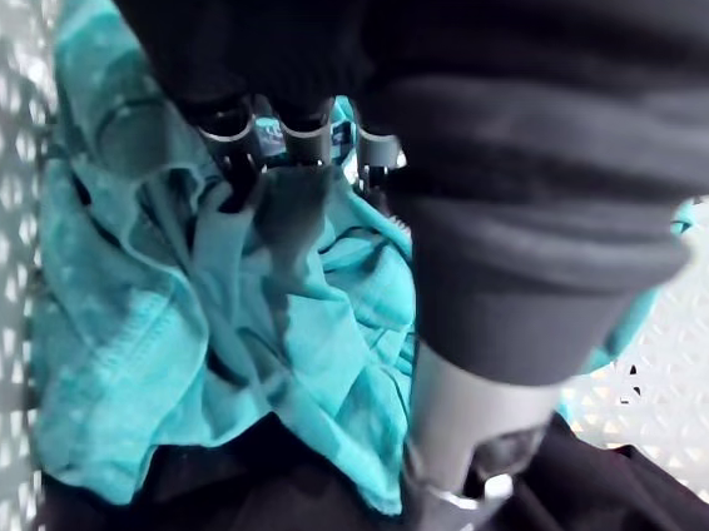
how far is pixel (432, 497) from pixel (174, 297) in real life -> 4.0 inches
which is deeper pixel (238, 80) or the soft teal shirt at pixel (138, 338) -> the soft teal shirt at pixel (138, 338)
distance camera pixel (192, 251) -> 5.0 inches
I'm trying to figure out how much farther back pixel (193, 472) is than pixel (432, 497). Any idea? -> 2.8 inches
Using depth, how far is pixel (192, 251) from the soft teal shirt at pixel (138, 338)? -> 1.3 inches
Range to pixel (217, 163)? -> 5.4 inches
what is distance of pixel (119, 403) to the camera -> 4.8 inches
What is the depth value of pixel (174, 297)? -> 5.1 inches
